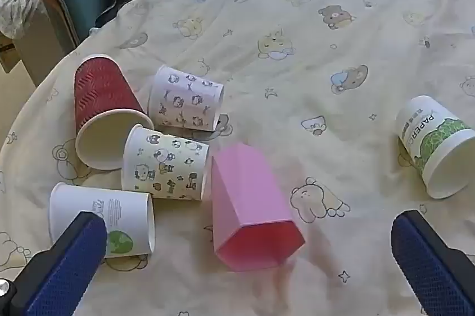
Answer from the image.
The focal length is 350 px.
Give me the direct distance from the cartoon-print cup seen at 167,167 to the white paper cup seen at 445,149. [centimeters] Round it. Estimated: 23cm.
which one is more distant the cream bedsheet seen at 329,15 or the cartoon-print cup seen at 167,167 Farther: the cream bedsheet
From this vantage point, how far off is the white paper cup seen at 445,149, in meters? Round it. It's about 0.25m away.
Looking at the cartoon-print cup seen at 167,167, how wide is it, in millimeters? I'd put it at 72mm.
